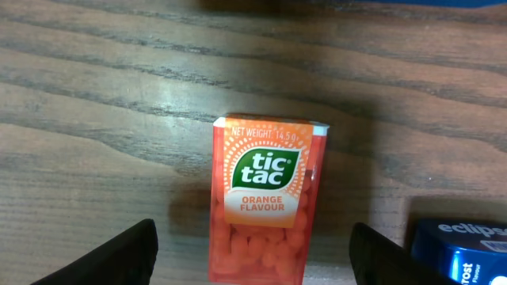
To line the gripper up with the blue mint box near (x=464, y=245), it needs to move 7.3 cm right.
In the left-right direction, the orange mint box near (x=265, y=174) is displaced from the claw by 0.6 cm right.
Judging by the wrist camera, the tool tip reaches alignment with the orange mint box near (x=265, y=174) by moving up.
